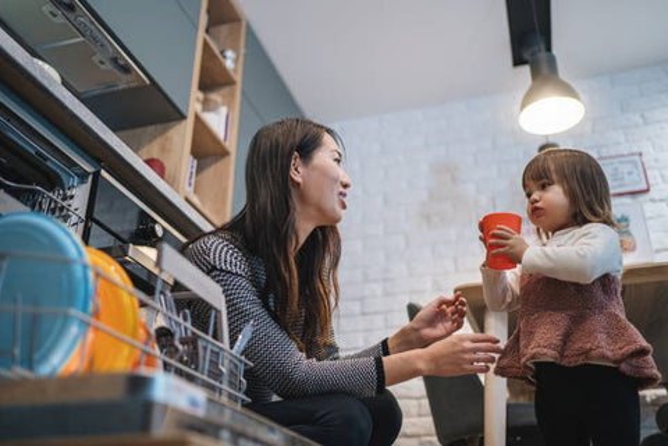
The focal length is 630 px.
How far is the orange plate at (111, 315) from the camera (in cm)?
77.3
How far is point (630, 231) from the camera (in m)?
3.365
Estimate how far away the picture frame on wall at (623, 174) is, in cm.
351.4
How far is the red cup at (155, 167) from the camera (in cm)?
244.1
